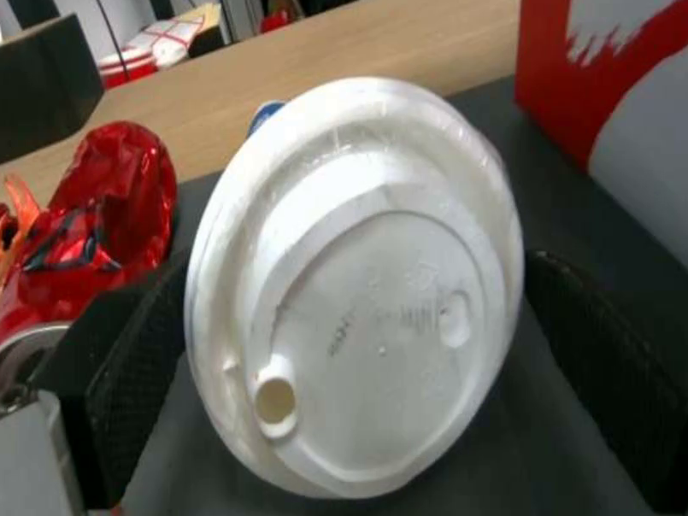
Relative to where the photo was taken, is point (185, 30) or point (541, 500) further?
point (185, 30)

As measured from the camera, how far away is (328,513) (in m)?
0.130

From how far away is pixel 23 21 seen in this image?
1.850 feet

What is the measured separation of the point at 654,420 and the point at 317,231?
0.073 m

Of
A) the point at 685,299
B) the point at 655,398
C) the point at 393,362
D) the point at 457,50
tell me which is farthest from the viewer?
the point at 457,50

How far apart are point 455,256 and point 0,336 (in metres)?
0.157

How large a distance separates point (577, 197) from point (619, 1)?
0.066 meters

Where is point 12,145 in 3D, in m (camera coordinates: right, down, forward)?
(-0.343, -0.087, 0.410)

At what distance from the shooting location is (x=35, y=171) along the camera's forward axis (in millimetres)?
383

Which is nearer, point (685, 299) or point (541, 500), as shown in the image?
point (541, 500)

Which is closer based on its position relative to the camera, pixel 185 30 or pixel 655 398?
pixel 655 398

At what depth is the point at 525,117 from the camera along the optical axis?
0.772ft

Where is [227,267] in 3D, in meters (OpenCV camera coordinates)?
(-0.029, 0.002, 0.102)

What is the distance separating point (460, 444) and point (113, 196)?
181mm

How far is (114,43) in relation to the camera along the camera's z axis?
2.763 ft

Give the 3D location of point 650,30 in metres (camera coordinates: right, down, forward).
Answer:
(0.095, -0.053, 0.130)

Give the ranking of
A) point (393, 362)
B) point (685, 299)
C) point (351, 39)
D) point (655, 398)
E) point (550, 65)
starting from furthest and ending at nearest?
point (351, 39) > point (550, 65) > point (685, 299) > point (393, 362) > point (655, 398)

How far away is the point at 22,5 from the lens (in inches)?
22.03

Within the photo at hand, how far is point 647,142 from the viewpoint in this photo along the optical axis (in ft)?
0.467

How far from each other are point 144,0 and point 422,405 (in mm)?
1183

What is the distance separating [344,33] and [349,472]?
36.6 cm

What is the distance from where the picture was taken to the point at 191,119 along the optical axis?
1.196 feet

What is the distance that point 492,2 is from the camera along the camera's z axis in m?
0.368
